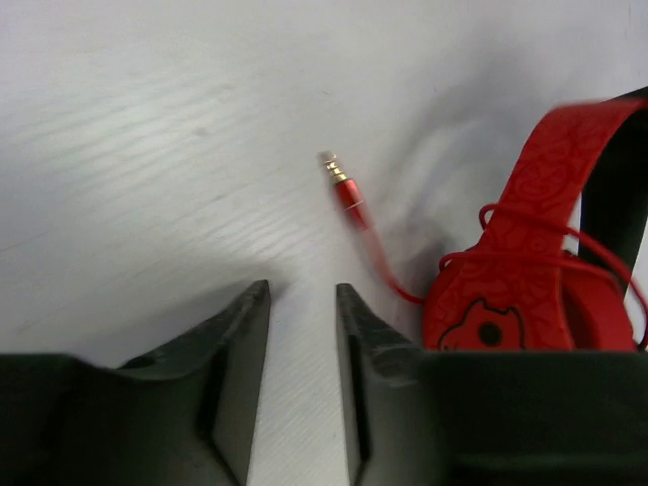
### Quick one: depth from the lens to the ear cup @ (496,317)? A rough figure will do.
16 centimeters

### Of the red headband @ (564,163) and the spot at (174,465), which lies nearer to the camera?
the spot at (174,465)

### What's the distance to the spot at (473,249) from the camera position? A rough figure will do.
17 centimeters

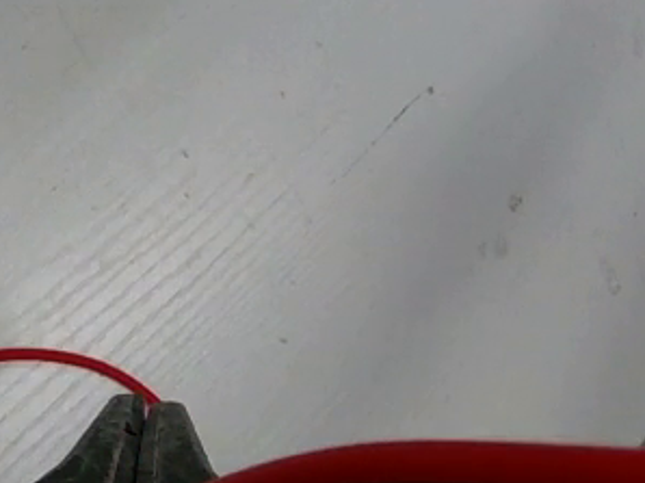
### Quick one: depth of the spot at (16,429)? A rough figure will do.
19 centimeters

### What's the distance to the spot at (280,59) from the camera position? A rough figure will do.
24 centimeters

